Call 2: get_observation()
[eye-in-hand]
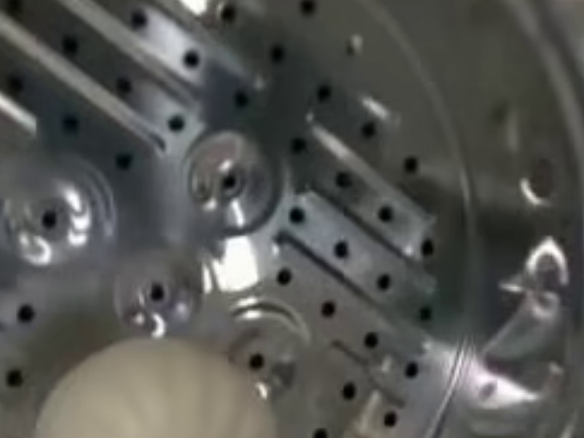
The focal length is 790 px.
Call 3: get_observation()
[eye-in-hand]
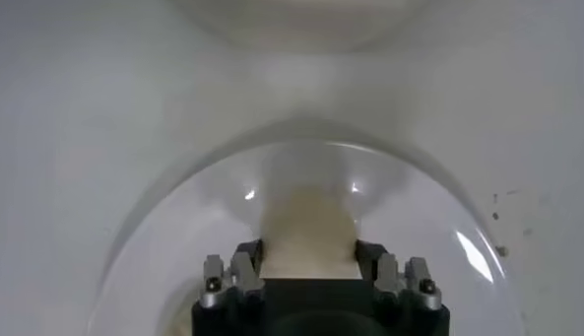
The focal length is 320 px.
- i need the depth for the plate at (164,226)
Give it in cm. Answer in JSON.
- {"estimate_cm": 23.3}
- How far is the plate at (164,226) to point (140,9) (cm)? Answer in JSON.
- {"estimate_cm": 18.6}
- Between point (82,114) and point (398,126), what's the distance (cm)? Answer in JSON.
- {"estimate_cm": 26.2}
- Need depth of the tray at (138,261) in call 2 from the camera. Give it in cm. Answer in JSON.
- {"estimate_cm": 29.6}
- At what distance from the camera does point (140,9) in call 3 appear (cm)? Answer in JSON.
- {"estimate_cm": 27.5}
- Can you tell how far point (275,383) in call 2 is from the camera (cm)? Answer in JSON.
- {"estimate_cm": 32.2}
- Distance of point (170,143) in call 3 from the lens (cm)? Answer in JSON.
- {"estimate_cm": 26.2}
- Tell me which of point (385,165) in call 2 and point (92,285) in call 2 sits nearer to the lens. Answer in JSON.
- {"estimate": "point (92,285) in call 2"}
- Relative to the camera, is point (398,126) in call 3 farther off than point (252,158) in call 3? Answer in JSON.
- {"estimate": true}
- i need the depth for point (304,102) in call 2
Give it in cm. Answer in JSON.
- {"estimate_cm": 32.5}
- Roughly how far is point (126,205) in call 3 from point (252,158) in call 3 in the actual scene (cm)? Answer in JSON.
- {"estimate_cm": 11.0}
